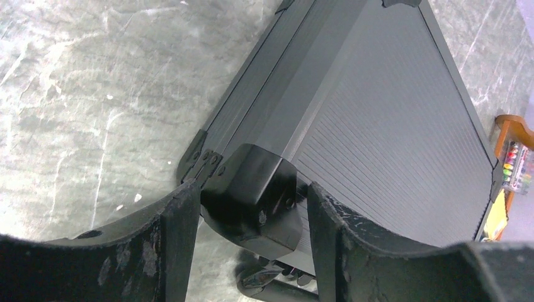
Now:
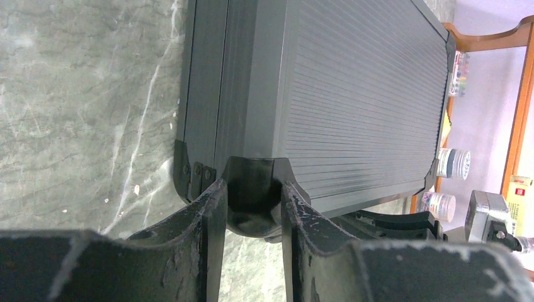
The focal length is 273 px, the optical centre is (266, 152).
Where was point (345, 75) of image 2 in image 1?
[425, 117]
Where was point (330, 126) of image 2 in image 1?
[404, 155]
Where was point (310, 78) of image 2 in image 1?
[398, 107]
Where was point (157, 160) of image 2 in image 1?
hidden
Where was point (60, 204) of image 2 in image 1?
[168, 156]
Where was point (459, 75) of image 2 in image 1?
[523, 171]
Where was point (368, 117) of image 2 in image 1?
[436, 162]
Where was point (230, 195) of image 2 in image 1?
on the gripper
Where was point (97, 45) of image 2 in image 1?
[234, 48]
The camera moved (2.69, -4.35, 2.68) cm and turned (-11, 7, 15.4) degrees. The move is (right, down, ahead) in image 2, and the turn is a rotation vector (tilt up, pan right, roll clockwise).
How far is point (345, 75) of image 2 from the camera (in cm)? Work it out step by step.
Same point in image 1: (425, 117)
Lens distortion: small
With the camera's turn undone = (425, 117) rotated by (11, -7, -15.4) degrees = (369, 29)
Disparity in y = 29 - 75 = -46 px
Pixels from centre = 29 - 152 = -123 px
Depth = (focal length * move down - pixels from centre * move ahead) / disparity = (273 * (-4.35) - (-123) * 2.68) / (-46) = (-1187.55 - (-329.64)) / (-46) = -857.91 / (-46) = 18.7 cm
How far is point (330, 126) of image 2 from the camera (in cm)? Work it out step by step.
Same point in image 1: (404, 155)
Lens distortion: small
With the camera's turn undone = (404, 155) rotated by (11, -7, -15.4) degrees = (357, 72)
Disparity in y = 72 - 126 = -54 px
Pixels from centre = 72 - 152 = -80 px
Depth = (focal length * move down - pixels from centre * move ahead) / disparity = (273 * (-4.35) - (-80) * 2.68) / (-54) = (-1187.55 - (-214.4)) / (-54) = -973.15 / (-54) = 18.0 cm
